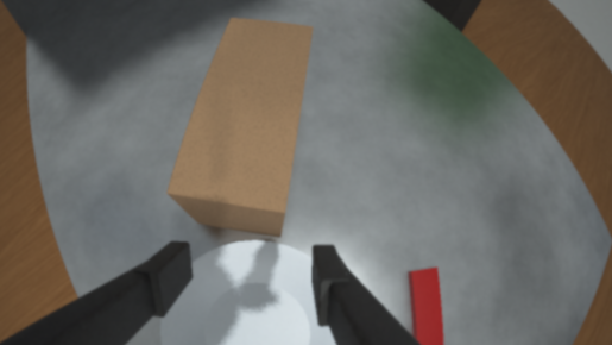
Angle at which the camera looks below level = 66 degrees
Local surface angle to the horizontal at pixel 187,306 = 30 degrees
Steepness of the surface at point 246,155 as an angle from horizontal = 0 degrees
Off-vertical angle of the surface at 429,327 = 90 degrees
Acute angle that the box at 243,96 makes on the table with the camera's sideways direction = 83 degrees
